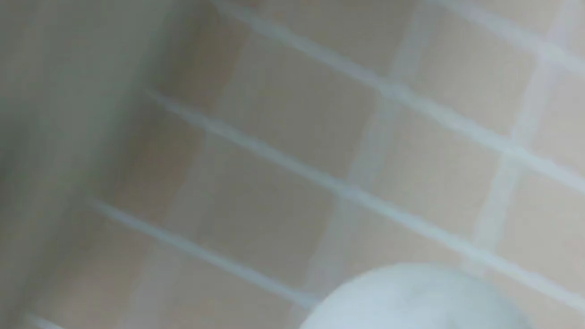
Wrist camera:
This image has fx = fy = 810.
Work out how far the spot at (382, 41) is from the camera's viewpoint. around 11.0 inches
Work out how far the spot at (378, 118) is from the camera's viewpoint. around 10.8 inches
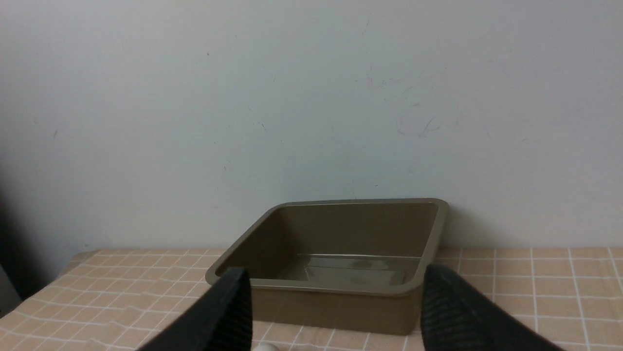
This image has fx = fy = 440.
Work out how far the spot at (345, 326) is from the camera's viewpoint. around 22.3 inches
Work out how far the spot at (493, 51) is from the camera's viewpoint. around 21.8 inches
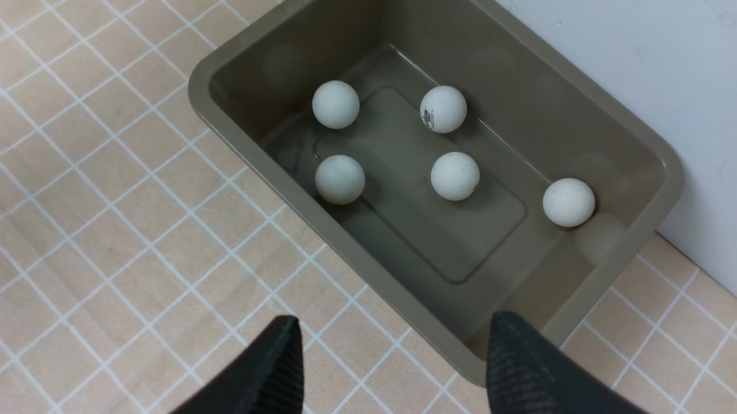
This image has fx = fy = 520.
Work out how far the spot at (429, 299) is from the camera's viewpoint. around 16.3 inches
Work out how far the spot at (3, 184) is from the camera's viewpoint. around 16.4 inches
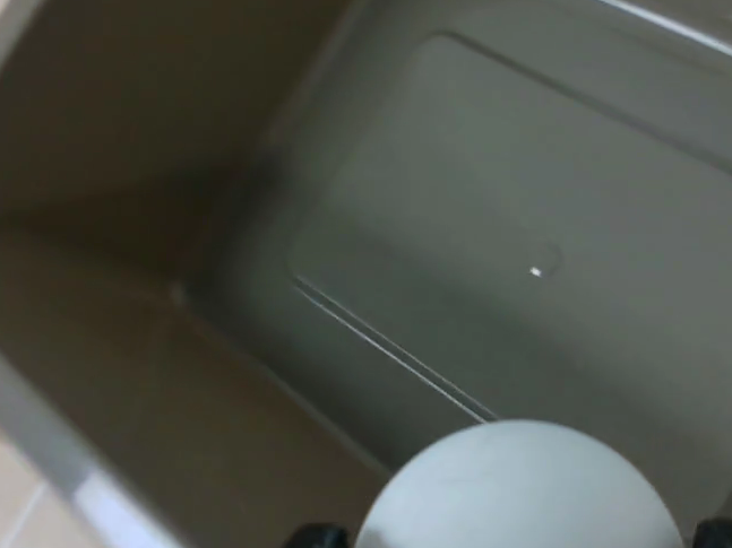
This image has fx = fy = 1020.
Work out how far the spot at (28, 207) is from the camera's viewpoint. around 13.5 inches
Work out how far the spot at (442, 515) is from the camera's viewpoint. around 4.3 inches
